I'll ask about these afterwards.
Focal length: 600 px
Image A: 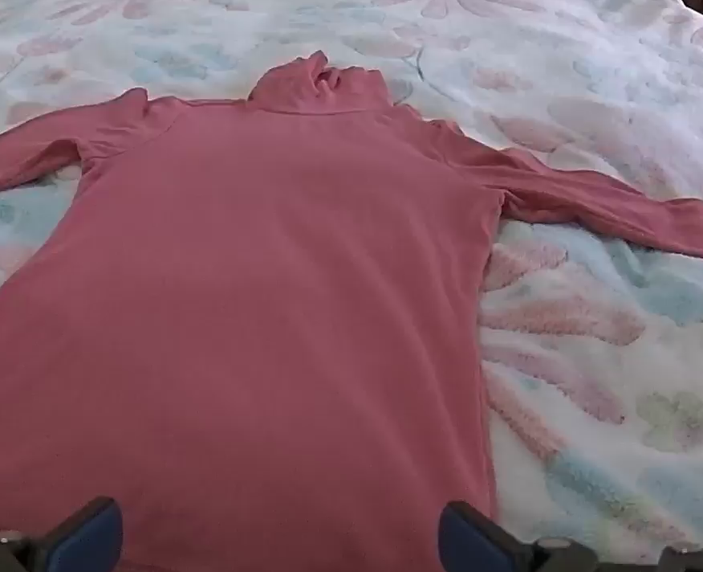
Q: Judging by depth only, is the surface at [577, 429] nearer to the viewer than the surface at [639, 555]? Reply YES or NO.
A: NO
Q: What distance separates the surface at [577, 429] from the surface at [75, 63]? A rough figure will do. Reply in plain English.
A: About 83 centimetres, straight-line.
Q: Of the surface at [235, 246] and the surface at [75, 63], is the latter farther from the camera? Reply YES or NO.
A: YES
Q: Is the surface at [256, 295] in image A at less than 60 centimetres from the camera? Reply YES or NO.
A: YES
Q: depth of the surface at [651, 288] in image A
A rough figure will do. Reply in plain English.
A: Close to 46 centimetres.
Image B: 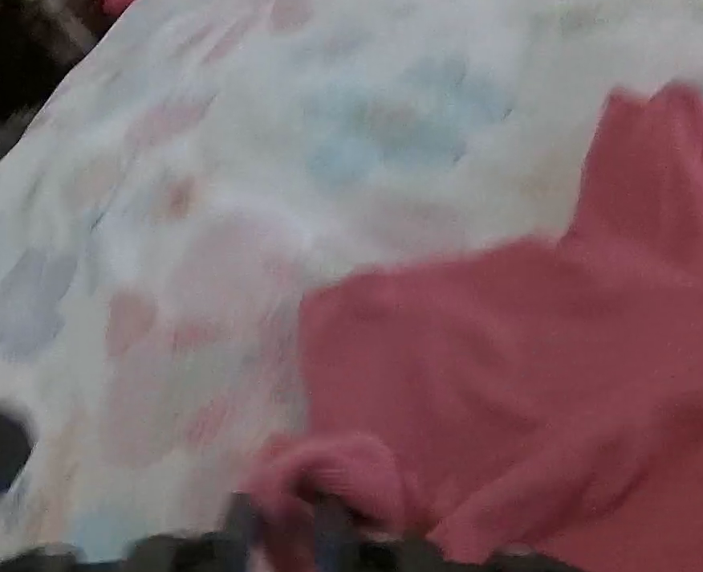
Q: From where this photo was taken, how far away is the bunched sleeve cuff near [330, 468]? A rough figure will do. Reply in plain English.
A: Depth: 15 centimetres.
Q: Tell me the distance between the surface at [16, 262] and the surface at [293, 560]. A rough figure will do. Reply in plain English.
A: Estimated: 56 centimetres.
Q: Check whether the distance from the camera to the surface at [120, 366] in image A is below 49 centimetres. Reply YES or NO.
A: YES
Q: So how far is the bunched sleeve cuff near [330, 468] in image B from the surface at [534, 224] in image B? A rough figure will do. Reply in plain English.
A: ~19 centimetres
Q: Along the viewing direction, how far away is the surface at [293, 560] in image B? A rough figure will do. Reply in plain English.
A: I'd say 14 centimetres.
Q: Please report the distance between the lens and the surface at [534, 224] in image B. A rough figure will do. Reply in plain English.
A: The surface at [534, 224] in image B sits about 29 centimetres away.
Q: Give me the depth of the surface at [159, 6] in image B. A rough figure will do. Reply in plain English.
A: That's 106 centimetres.
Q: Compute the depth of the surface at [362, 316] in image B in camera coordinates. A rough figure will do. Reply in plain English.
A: 27 centimetres or so.
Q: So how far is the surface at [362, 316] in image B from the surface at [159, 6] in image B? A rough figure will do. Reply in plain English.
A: 105 centimetres
